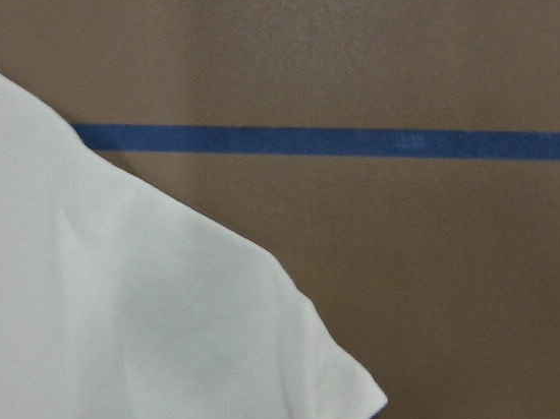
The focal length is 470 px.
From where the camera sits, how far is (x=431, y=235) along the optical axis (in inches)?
6.63

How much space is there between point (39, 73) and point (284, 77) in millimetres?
92

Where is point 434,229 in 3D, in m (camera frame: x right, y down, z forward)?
(0.055, 0.007, 0.168)

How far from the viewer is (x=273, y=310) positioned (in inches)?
6.46

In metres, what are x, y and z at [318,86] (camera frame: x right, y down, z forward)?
(0.014, -0.045, 0.172)

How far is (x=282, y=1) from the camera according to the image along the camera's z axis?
0.569 ft

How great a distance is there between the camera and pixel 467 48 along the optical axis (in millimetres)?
170

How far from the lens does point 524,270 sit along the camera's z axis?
16.7cm

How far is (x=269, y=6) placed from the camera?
0.173 meters

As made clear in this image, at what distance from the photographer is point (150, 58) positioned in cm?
17.4

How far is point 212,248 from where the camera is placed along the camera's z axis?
0.168m

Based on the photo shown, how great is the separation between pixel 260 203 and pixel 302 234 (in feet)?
0.063

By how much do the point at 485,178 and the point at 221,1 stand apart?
0.115m

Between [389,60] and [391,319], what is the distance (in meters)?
0.093

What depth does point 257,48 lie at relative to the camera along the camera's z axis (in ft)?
0.568

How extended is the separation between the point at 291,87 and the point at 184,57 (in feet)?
0.135

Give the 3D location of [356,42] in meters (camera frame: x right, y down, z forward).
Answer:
(0.028, -0.061, 0.172)

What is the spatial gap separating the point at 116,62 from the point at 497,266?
0.157 meters
